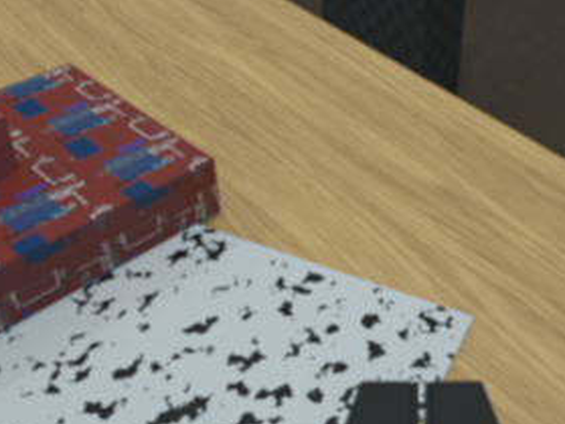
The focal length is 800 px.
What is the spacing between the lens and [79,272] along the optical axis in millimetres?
375

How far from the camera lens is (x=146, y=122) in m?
0.423

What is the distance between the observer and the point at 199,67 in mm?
540

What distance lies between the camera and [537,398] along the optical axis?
31.8 cm

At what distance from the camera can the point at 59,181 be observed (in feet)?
1.272

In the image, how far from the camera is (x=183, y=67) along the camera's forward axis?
54.1 centimetres

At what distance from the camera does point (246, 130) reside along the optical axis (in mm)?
479

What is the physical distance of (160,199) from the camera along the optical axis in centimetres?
38.6

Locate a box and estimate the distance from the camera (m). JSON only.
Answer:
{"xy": [15, 232], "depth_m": 0.361}

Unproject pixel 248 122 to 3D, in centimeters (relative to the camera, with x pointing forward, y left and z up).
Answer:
(48.6, 2.0, 5.4)
